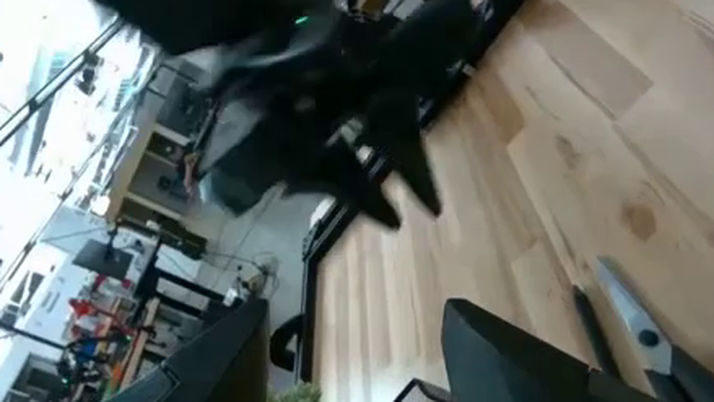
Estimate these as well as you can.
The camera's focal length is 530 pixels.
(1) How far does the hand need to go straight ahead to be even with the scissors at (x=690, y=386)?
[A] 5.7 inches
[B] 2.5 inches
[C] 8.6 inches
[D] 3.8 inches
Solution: [A]
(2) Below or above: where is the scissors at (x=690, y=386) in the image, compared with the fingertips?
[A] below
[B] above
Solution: [A]
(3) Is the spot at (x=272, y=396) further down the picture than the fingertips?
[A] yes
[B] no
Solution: [A]
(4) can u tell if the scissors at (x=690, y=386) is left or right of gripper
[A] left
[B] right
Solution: [B]
